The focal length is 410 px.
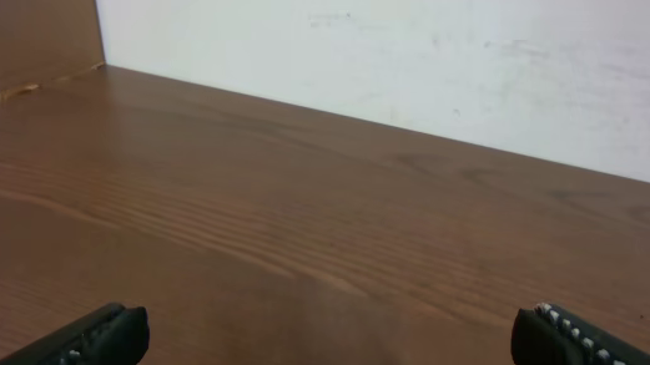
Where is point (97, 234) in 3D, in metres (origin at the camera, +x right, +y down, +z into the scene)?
(-0.194, 0.045, 0.349)

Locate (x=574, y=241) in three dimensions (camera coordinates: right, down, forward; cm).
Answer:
(26.4, 6.2, 42.0)

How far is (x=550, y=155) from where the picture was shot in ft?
1.90

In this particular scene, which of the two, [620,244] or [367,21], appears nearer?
[620,244]

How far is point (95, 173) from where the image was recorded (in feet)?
1.39

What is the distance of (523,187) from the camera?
19.97 inches

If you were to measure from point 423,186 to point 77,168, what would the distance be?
382 millimetres

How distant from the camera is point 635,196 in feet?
1.72

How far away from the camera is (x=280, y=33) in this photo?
0.60m

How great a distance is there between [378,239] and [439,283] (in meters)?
0.07

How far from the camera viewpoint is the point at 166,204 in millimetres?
395

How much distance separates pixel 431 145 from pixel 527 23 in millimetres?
196

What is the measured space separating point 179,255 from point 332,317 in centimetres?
13.7

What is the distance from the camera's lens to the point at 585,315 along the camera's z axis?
1.086 ft

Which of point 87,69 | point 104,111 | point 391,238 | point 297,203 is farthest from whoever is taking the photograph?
point 87,69

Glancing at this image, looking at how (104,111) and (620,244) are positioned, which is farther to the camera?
(104,111)

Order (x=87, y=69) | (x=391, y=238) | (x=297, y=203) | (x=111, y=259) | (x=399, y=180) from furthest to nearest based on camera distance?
(x=87, y=69)
(x=399, y=180)
(x=297, y=203)
(x=391, y=238)
(x=111, y=259)

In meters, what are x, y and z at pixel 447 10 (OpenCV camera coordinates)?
(0.160, -0.225, 0.525)

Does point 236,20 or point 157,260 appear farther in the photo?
point 236,20

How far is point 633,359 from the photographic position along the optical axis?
6.8 cm

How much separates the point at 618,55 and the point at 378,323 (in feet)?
1.53

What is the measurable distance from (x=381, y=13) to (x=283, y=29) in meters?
0.14

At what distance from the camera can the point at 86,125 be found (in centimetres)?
51.2
